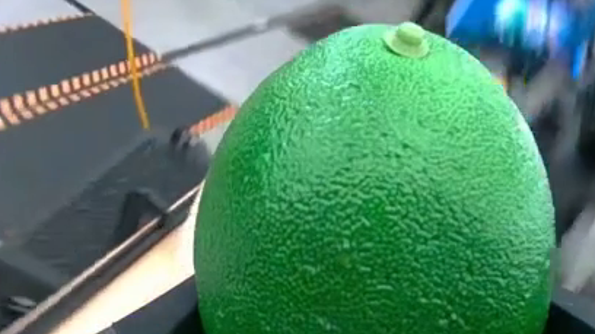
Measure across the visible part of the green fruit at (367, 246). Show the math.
Actual size ≈ 6.1 cm
Edge pixels: (194, 248), (554, 245)
Size in pixels = √((554 - 194)² + (248 - 245)²) = 360 px
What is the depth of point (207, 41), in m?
3.096
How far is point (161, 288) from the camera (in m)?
0.606
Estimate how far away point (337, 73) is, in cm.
7.5
